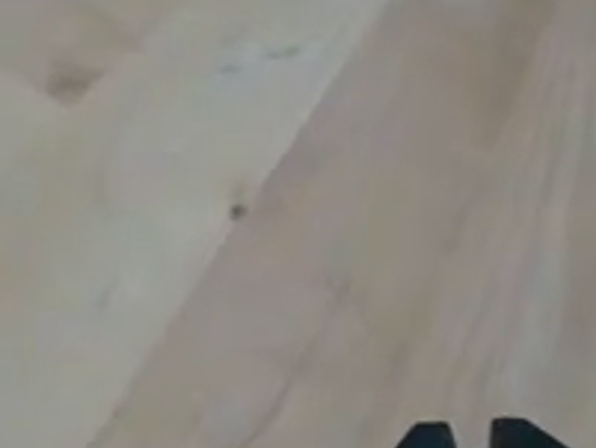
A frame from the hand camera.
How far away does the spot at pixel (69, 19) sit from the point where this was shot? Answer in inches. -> Looks like 9.8 in.
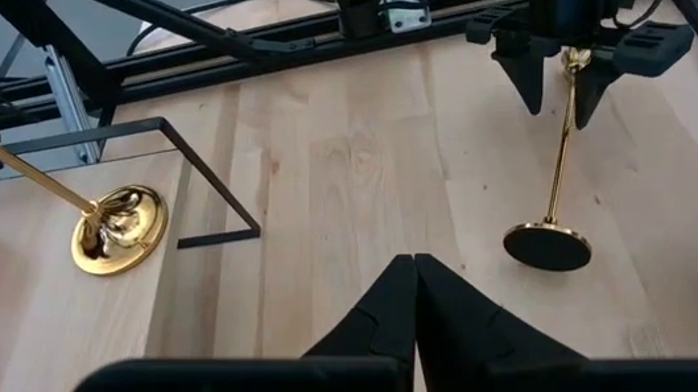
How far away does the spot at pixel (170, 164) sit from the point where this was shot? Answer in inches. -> Looks like 12.4 in.
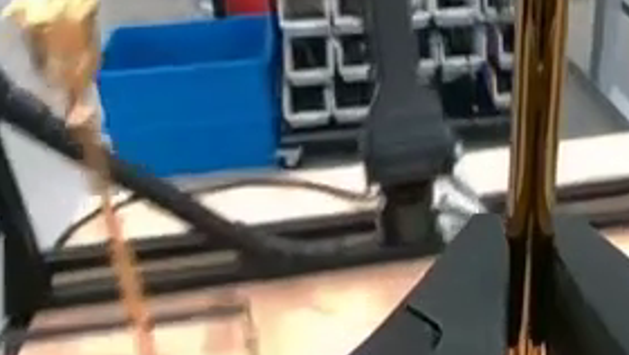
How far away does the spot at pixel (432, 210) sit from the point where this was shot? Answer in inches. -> Looks like 28.1 in.
